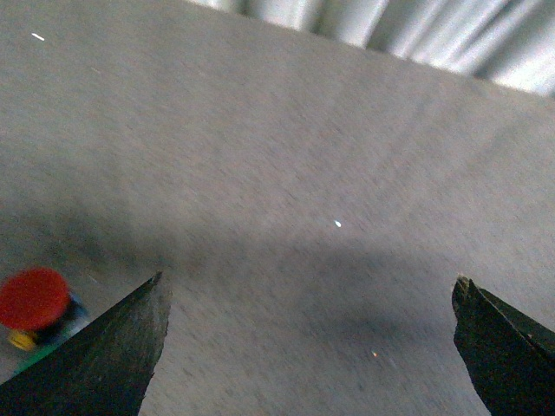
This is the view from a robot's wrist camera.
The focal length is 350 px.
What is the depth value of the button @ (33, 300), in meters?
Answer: 0.180m
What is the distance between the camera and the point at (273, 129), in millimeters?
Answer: 428mm
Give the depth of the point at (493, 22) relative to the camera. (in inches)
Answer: 22.1in
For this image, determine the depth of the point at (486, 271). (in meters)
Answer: 0.394m
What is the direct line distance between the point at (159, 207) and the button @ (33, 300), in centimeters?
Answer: 15.8cm
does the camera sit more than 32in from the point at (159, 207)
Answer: no
